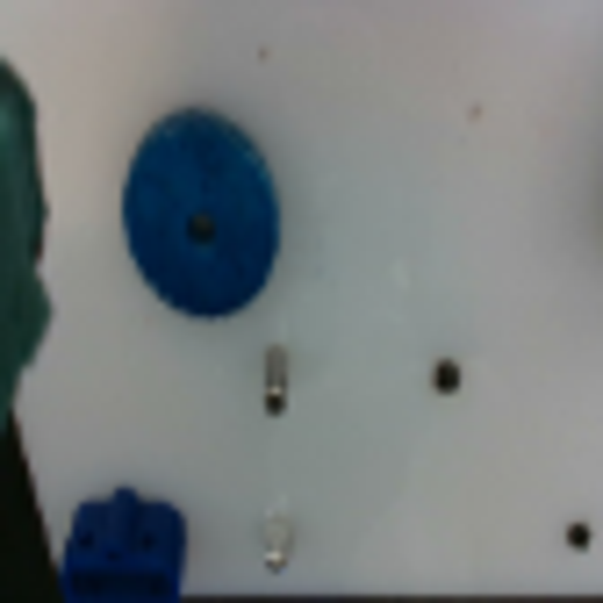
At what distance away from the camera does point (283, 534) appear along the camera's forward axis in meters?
0.393

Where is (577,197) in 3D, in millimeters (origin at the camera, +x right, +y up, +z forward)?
(154, 59, 283)

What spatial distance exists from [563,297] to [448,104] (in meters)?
0.132

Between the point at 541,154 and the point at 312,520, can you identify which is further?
the point at 312,520

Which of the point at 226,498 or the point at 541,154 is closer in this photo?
the point at 541,154

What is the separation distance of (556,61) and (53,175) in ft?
1.013

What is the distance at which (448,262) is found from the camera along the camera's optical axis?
0.311 m

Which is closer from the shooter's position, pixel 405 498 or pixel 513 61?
pixel 513 61

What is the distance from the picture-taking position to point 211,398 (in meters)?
0.360

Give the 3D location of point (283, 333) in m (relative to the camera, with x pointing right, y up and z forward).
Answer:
(-0.013, -0.020, 0.338)

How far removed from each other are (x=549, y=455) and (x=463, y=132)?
0.224 meters

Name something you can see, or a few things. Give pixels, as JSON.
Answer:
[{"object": "blue gear", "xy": [204, 211]}]

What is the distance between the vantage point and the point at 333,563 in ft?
1.305

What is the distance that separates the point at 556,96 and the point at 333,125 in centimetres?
12.3

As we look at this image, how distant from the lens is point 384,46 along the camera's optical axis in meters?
0.272

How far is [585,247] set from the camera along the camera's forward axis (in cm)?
29.2

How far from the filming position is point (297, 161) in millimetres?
301

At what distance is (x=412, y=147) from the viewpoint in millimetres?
290
